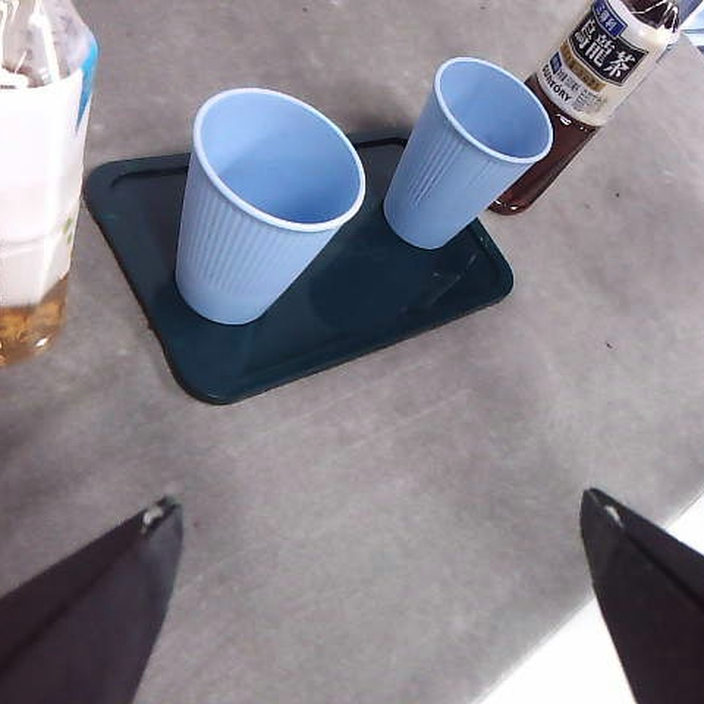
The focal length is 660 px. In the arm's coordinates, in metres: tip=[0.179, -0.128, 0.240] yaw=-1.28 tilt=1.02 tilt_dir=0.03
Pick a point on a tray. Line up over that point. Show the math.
Tray: at (374, 292)
Going straight down, the gripper lands at: (192, 693)
Gap right in the image: about 0.080 m
Gap up in the image: about 0.241 m
Image right, in the arm's axes = (cos(yaw), sin(yaw)) = (cos(-1.28), sin(-1.28)) = (0.287, -0.958)
Image up, in the arm's axes = (-sin(yaw), cos(yaw)) = (0.958, 0.287)
Move = gap right * image right + gap up * image up = 0.080 * (0.287, -0.958) + 0.241 * (0.958, 0.287) = (0.254, -0.007) m
Goal = tip + move = (0.179, -0.128) + (0.254, -0.007) = (0.433, -0.135) m
Distance to move = sqrt(0.254^2 + (-0.007)^2) = 0.254 m
Lined up already (within 0.02 m)? 0.254 >= 0.02, so no
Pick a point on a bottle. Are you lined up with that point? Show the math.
Bottle: at (622, 37)
Going straight down, the gripper lands at: (192, 693)
Gap right in the image: about 0.172 m
Gap up in the image: about 0.336 m
Image right, in the arm's axes = (cos(yaw), sin(yaw)) = (cos(-1.28), sin(-1.28)) = (0.287, -0.958)
Image up, in the arm's axes = (-sin(yaw), cos(yaw)) = (0.958, 0.287)
Move = gap right * image right + gap up * image up = 0.172 * (0.287, -0.958) + 0.336 * (0.958, 0.287) = (0.371, -0.068) m
Goal = tip + move = (0.179, -0.128) + (0.371, -0.068) = (0.550, -0.196) m
Distance to move = sqrt(0.371^2 + (-0.068)^2) = 0.377 m
Lined up (within 0.02 m)? 0.377 >= 0.02, so no
